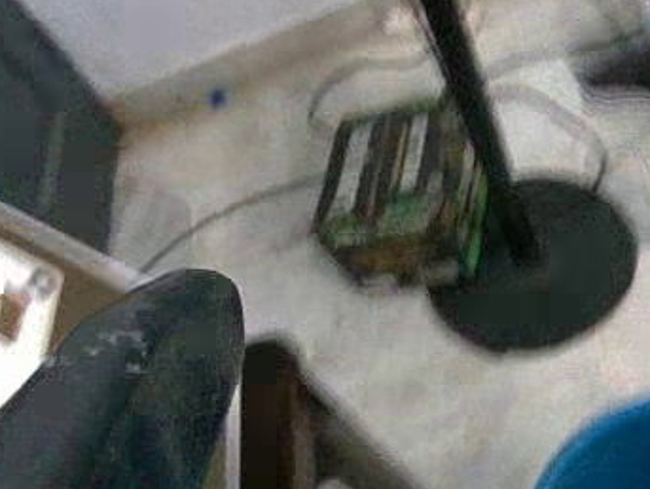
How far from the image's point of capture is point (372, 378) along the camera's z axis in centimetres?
98.4

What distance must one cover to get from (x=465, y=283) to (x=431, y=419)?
0.185 meters

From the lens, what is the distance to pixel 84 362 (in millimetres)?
69

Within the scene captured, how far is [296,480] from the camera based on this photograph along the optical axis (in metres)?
0.501

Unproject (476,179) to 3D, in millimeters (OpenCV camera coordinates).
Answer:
(204, -87, 1023)

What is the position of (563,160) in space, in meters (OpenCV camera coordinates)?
(0.335, -0.119, 1.053)

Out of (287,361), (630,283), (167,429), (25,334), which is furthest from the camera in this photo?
(630,283)

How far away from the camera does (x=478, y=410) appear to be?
90.0cm

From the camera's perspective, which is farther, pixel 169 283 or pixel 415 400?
pixel 415 400

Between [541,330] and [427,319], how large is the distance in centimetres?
15.6

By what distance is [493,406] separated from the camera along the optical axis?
0.895m

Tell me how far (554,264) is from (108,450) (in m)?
0.939

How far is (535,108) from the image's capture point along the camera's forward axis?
44.41 inches

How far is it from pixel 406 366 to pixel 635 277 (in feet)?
1.012

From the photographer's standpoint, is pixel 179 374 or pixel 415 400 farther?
pixel 415 400

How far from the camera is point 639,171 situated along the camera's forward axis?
3.259ft

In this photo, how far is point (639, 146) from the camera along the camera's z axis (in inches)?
39.95

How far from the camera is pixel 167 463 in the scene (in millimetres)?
79

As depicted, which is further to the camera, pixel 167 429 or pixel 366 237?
pixel 366 237

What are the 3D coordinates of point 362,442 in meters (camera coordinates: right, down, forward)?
(0.034, 0.175, 0.678)

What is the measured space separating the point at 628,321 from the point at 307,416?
492 millimetres

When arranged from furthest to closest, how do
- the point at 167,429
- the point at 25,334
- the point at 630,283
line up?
the point at 630,283
the point at 25,334
the point at 167,429

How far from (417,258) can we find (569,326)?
20.8 cm
